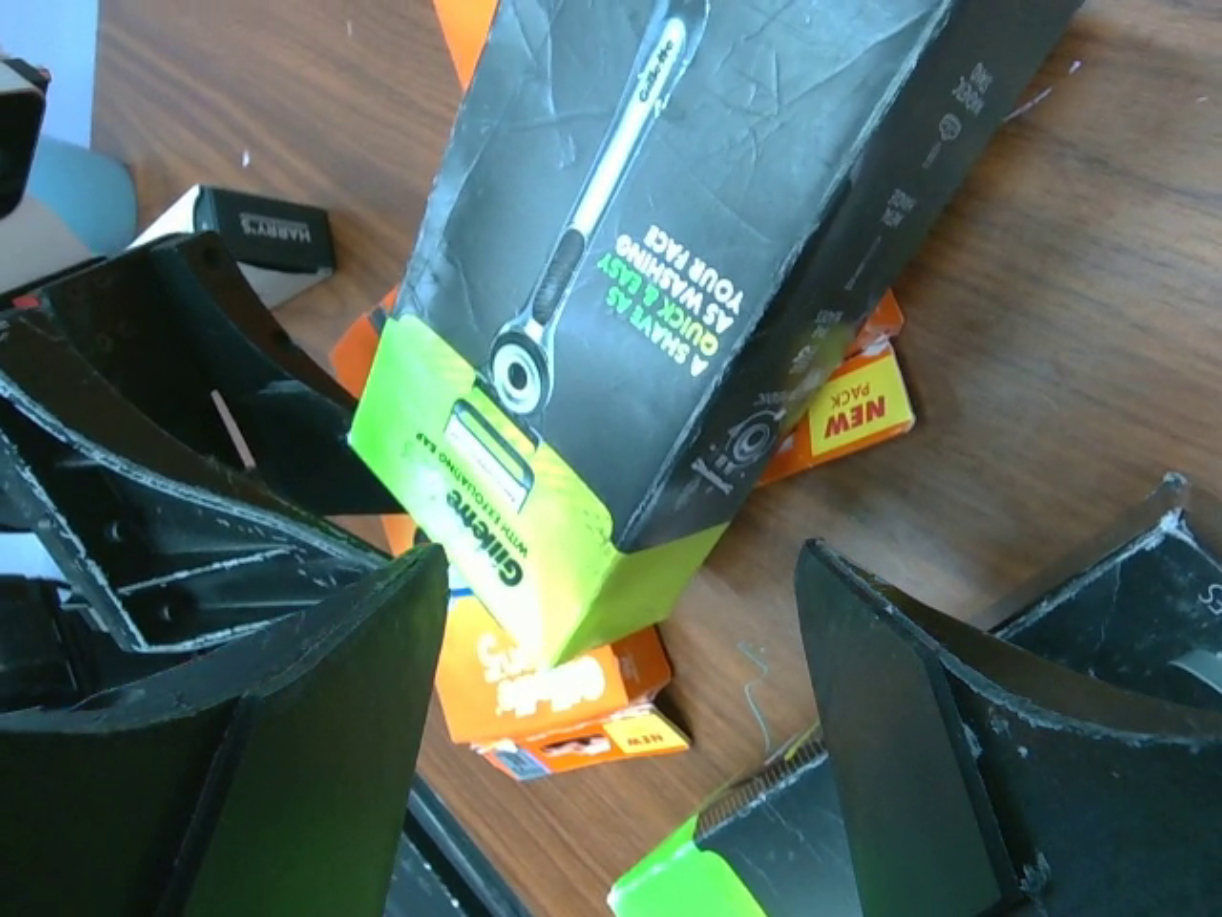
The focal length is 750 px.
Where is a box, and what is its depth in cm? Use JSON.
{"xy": [652, 258], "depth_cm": 15.2}
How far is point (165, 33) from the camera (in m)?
0.437
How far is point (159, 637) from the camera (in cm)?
21.5
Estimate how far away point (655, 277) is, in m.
0.152
